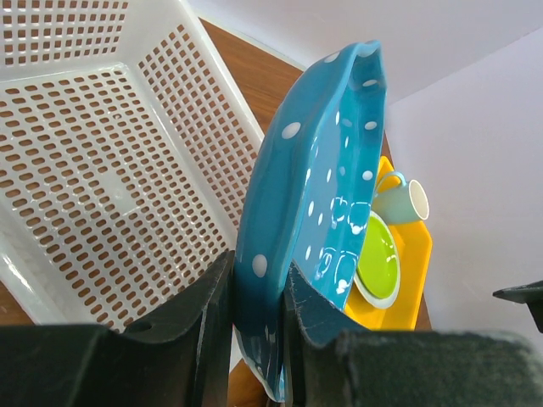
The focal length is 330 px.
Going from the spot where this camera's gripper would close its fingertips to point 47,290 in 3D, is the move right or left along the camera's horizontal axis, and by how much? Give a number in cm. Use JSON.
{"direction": "left", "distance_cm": 18.3}

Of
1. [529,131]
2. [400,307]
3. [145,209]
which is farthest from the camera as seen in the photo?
[529,131]

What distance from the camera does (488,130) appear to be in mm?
788

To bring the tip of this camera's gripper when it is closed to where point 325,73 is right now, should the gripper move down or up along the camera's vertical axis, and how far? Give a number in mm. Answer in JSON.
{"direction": "up", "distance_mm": 73}

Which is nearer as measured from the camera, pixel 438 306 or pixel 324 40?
pixel 324 40

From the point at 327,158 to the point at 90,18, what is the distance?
292 mm

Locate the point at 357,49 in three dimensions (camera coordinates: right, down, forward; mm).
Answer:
(33, -63, 133)

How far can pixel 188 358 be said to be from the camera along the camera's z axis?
0.062 meters

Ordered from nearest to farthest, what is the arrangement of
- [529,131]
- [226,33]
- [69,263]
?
[69,263] → [226,33] → [529,131]

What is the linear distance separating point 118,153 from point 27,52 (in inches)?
4.55

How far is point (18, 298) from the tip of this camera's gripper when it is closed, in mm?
149

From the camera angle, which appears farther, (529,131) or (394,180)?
(529,131)

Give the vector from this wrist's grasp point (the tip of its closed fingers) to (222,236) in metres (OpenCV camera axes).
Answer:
(-0.061, 0.015, 0.273)

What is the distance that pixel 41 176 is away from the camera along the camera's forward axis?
11.71 inches

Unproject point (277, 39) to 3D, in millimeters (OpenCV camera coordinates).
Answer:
(0, -319, 629)

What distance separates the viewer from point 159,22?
35.4 centimetres

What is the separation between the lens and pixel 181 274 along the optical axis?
0.368 m

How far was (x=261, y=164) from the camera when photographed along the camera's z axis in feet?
0.372

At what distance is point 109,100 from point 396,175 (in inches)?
20.16

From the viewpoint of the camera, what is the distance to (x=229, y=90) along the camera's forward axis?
0.359 meters

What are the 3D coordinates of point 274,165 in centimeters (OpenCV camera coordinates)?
(-0.1, -1.3, 11.0)

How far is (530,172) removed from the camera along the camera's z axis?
28.57 inches

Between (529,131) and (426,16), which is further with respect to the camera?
(529,131)

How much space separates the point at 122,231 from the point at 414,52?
0.724m

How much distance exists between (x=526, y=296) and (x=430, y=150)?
0.555 metres

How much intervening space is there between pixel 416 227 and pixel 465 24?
0.438 metres

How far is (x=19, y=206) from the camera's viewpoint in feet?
0.919
